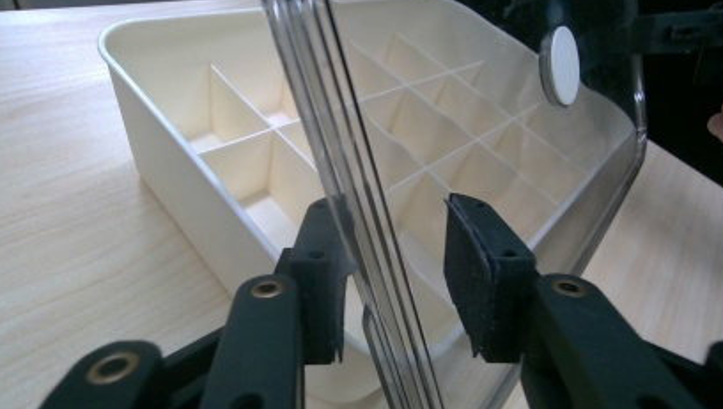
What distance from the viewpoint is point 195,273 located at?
0.190 m

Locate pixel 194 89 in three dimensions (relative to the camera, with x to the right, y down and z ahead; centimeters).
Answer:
(-9.7, -6.6, 22.0)

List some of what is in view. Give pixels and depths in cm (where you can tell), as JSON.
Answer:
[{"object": "organizer box", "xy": [174, 177], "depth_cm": 16.7}, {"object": "lid", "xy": [339, 149], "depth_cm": 7.5}, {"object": "flat white matt disc", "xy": [562, 64]}]

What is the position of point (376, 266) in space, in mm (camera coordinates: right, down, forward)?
(3, 13, 82)

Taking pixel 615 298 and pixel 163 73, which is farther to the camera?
pixel 615 298

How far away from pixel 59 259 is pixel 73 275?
1.1 cm

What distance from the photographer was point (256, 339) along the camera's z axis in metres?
0.056

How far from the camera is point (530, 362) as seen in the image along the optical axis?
0.072m

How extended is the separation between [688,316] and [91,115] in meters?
0.429

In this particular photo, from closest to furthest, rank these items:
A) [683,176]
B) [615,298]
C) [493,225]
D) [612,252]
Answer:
[493,225]
[615,298]
[612,252]
[683,176]

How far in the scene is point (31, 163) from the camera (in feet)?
0.661

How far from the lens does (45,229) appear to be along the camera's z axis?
0.182 m

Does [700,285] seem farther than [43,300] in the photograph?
Yes

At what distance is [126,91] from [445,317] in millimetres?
171

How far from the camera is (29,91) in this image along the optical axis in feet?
0.764

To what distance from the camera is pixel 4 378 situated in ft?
0.468

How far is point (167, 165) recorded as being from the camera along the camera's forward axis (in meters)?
0.166

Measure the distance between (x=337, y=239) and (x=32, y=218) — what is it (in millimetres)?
183
